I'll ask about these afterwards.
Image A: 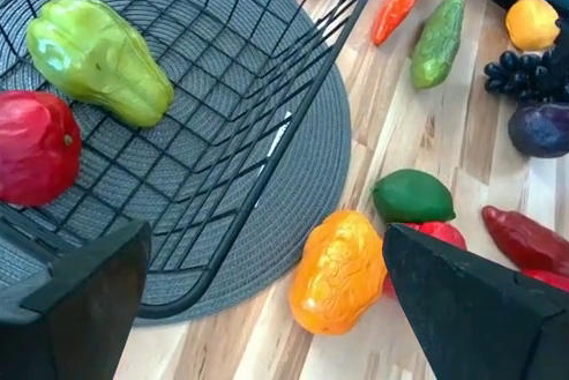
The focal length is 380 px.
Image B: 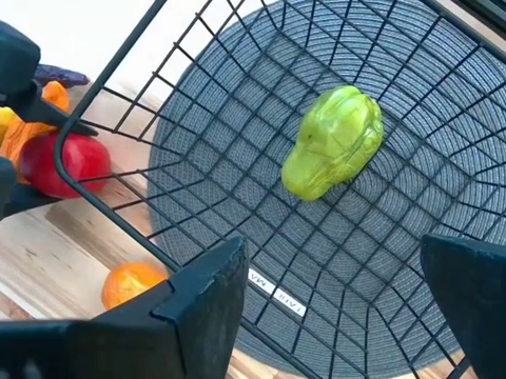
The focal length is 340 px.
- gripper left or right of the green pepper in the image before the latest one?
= right
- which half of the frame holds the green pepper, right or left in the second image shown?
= right
